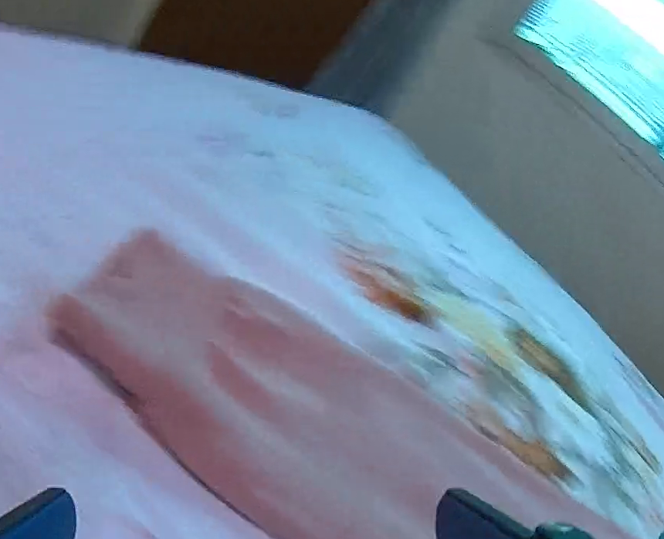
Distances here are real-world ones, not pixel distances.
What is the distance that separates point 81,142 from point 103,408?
7.84 inches

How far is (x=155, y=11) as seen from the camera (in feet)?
6.96

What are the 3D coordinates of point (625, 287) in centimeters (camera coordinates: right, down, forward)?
(93.8, 2.6, 166.9)

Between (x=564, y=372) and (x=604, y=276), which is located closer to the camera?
(x=564, y=372)

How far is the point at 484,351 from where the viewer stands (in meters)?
0.47

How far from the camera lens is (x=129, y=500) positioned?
0.16 meters

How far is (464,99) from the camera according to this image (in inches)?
70.26

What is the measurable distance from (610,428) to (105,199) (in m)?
0.55

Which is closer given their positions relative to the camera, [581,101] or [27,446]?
[27,446]

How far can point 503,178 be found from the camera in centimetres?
177.3

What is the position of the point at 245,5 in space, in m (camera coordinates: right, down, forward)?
(-0.293, -0.998, 1.973)

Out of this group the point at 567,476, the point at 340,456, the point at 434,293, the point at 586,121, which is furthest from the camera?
the point at 586,121

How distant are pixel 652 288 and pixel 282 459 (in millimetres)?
1767

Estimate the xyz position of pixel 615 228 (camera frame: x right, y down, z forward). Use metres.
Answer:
(0.898, -0.155, 1.664)

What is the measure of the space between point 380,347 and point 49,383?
0.21m

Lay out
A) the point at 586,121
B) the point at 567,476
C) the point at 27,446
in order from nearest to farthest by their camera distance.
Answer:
the point at 27,446, the point at 567,476, the point at 586,121

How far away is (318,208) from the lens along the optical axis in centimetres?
47.8

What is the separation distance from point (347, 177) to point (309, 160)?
2.24 inches

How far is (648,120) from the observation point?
5.536 ft

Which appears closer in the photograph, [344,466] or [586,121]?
[344,466]

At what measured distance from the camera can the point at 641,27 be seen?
1.64 meters

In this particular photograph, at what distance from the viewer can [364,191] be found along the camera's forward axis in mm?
620

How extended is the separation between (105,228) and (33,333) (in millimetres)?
90
